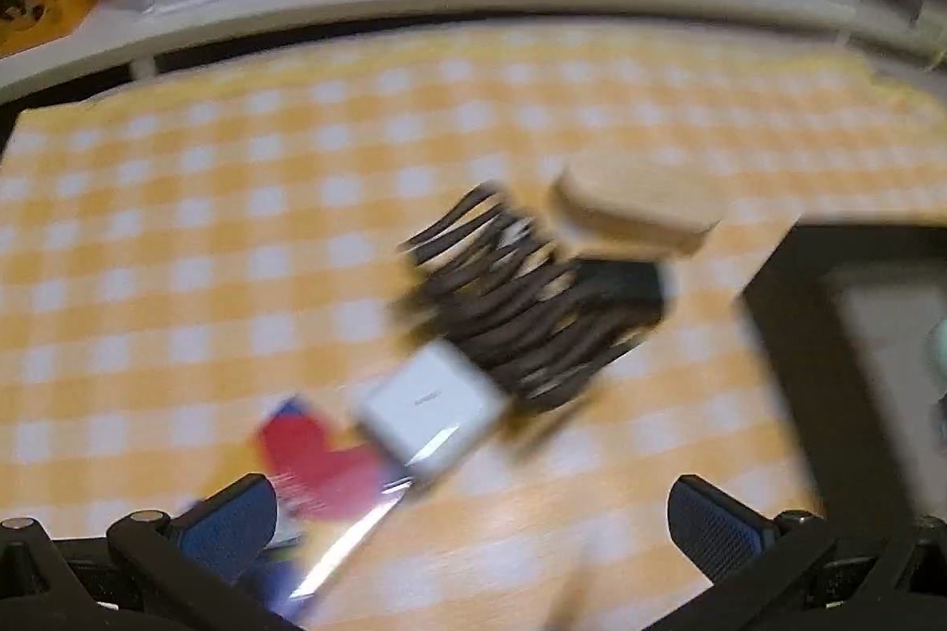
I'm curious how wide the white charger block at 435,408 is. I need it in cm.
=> approximately 4.8 cm
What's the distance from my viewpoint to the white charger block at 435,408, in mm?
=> approximately 227 mm
